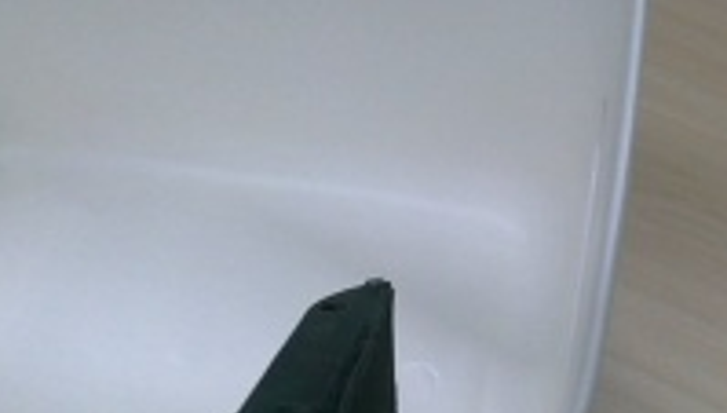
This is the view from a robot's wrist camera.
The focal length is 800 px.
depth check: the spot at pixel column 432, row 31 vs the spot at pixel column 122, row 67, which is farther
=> the spot at pixel column 122, row 67
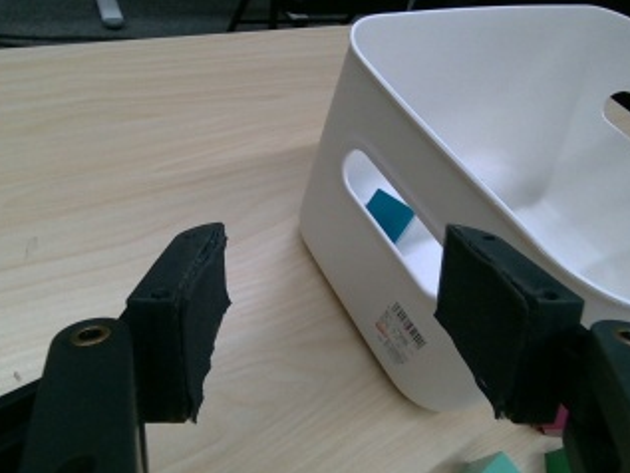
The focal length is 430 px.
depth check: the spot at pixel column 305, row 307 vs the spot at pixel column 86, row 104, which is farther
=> the spot at pixel column 86, row 104
